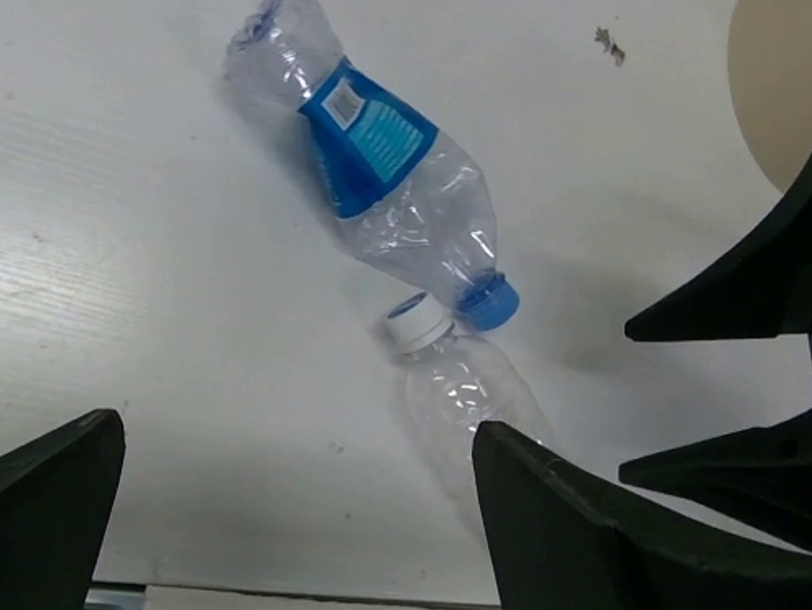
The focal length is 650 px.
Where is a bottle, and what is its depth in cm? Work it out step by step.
Pixel: (406, 189)
Endpoints: (242, 29), (514, 313)
Size in pixels = √((514 − 242)² + (313 − 29)²) = 393 px
True size ≈ 20.8 cm
Depth = focal length × true size ÷ size in pixels = 650 × 20.8 ÷ 393 = 34.4 cm
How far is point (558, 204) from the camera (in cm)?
42.3
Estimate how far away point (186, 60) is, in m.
0.336
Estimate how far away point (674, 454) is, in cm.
26.4
